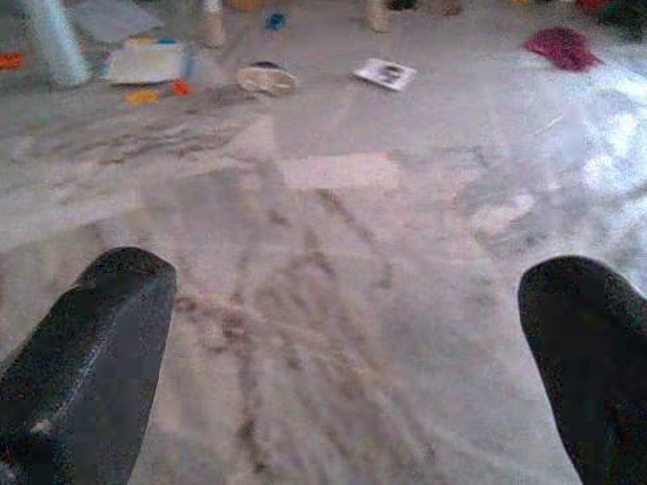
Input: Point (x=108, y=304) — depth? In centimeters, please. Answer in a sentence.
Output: The estimated depth of point (x=108, y=304) from the camera is 7.5 centimeters.
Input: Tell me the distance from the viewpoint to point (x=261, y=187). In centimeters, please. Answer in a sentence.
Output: From the viewpoint of this photo, point (x=261, y=187) is 115.0 centimeters away.
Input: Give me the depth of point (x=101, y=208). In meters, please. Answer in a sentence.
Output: The depth of point (x=101, y=208) is 1.074 meters.
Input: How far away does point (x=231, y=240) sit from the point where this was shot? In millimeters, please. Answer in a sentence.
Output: Point (x=231, y=240) is at a depth of 1048 millimeters.
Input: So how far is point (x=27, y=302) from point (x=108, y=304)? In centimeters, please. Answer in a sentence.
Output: As the crow flies, point (x=27, y=302) to point (x=108, y=304) is 98.2 centimeters.
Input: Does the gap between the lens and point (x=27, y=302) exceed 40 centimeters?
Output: yep
